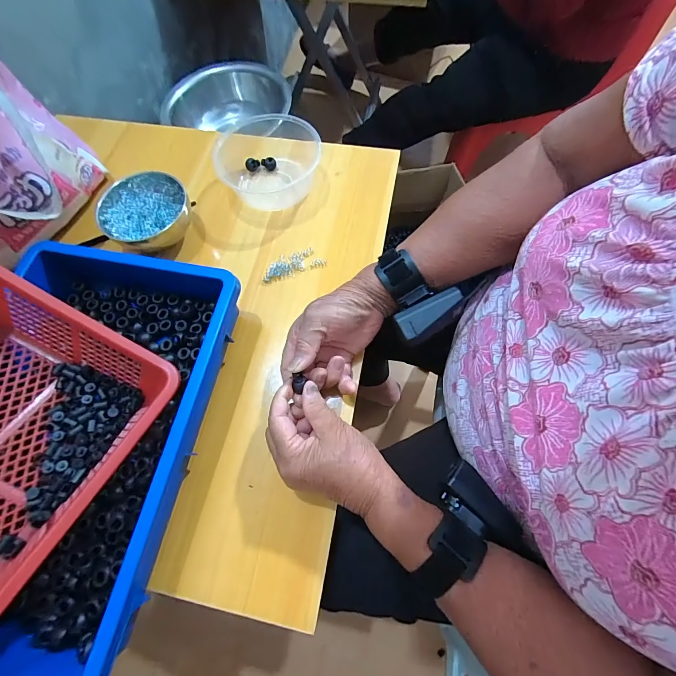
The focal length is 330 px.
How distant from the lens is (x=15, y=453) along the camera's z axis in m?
0.307

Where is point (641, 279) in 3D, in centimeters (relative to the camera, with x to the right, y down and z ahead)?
(15.4, -3.0, 16.7)

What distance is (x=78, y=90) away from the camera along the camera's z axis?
604 millimetres

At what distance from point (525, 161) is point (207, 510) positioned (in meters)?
0.437

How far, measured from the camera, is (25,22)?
0.515 meters

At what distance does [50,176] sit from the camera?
1.309 feet

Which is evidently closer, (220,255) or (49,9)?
(220,255)

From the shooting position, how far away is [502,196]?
0.944 feet

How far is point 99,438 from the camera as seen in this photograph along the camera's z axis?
0.320 metres

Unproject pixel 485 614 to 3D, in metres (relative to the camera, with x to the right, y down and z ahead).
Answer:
(0.099, 0.184, 0.219)

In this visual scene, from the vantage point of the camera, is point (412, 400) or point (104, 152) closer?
point (104, 152)

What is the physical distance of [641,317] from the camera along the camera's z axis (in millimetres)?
167

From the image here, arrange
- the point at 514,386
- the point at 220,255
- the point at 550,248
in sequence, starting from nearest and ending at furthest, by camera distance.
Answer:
the point at 550,248, the point at 514,386, the point at 220,255

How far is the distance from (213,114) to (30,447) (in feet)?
2.612

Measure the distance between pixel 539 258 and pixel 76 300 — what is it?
1.607 feet

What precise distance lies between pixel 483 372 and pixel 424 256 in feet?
0.398

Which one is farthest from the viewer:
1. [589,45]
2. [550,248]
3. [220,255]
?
[589,45]

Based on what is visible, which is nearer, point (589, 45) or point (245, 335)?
point (245, 335)

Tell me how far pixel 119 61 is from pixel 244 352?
2.366 ft

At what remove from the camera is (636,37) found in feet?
2.325

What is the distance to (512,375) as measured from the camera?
25.0 centimetres

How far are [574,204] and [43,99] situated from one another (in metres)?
0.806

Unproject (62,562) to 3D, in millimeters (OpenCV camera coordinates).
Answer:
(-253, 206, 303)
